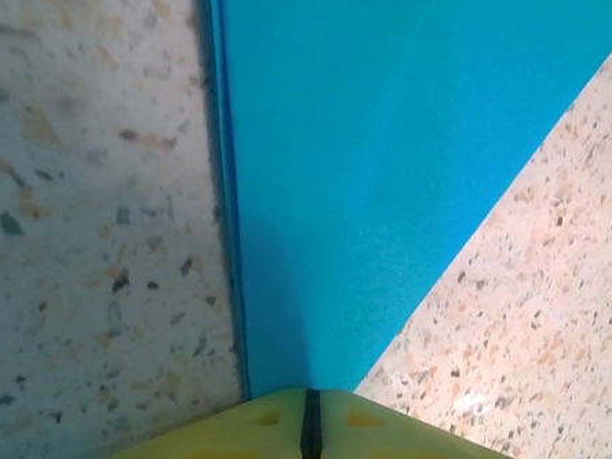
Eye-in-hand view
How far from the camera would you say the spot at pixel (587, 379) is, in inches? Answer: 5.7 in.
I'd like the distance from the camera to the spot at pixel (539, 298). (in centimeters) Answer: 12.3 cm.
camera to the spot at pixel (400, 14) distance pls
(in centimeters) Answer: 8.5 cm.
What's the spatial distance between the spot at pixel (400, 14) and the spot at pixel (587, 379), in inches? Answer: 4.5 in.
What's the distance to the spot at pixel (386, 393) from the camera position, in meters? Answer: 0.105 m.
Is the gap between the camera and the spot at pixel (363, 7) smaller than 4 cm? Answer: No.
